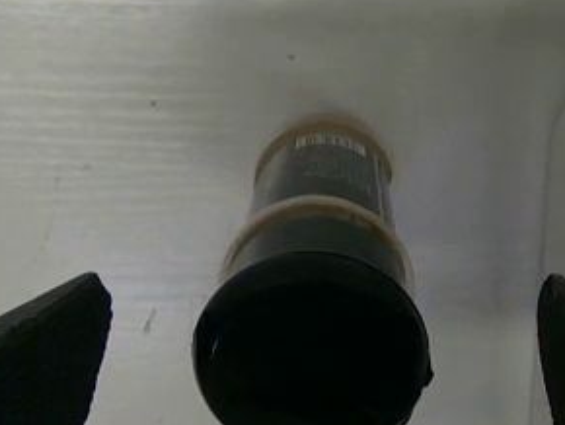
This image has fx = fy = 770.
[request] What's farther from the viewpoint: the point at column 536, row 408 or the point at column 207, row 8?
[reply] the point at column 536, row 408
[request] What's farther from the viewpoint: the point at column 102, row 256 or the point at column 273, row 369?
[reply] the point at column 102, row 256
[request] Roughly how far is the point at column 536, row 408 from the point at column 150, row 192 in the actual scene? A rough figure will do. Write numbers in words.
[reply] fourteen centimetres
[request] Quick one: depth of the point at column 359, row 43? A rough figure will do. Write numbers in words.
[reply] twenty-one centimetres
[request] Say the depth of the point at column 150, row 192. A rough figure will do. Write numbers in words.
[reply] twenty-three centimetres
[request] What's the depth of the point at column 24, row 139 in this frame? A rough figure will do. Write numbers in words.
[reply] twenty-three centimetres
